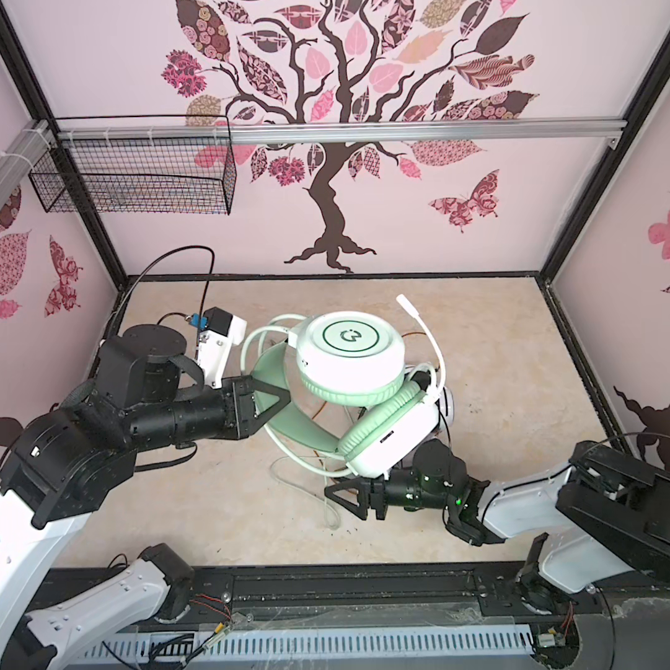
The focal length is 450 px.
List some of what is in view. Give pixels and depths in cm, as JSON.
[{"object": "black wire basket", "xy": [200, 178], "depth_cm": 82.5}, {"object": "black base rail", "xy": [384, 597], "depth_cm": 77.0}]
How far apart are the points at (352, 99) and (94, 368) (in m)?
0.863
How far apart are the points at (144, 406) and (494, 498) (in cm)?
49.0
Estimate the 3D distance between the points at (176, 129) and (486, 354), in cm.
85.3
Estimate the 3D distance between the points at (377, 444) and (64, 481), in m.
0.253
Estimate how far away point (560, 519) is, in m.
0.531
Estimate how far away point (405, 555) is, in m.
0.803
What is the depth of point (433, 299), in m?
1.188
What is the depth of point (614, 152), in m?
0.965
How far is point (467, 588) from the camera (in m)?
0.755
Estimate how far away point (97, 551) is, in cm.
79.7
